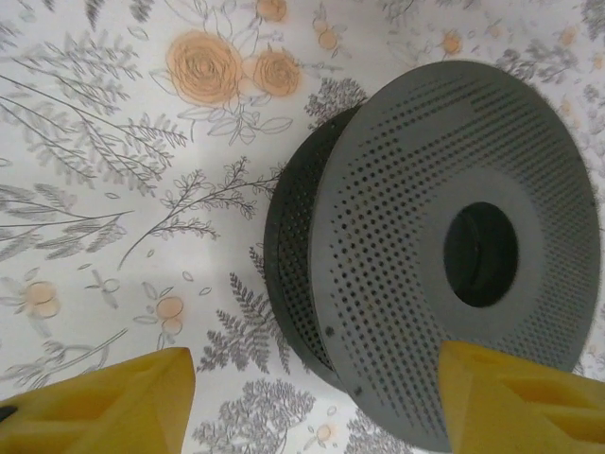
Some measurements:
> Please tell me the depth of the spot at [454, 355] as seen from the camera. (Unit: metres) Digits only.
0.083
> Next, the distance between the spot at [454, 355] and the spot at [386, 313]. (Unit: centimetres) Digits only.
8.0
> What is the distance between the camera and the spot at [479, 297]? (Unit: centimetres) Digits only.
20.4
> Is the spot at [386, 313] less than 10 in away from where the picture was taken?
yes
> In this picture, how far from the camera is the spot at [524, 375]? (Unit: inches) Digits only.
2.8
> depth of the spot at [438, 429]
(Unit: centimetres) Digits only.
17.4
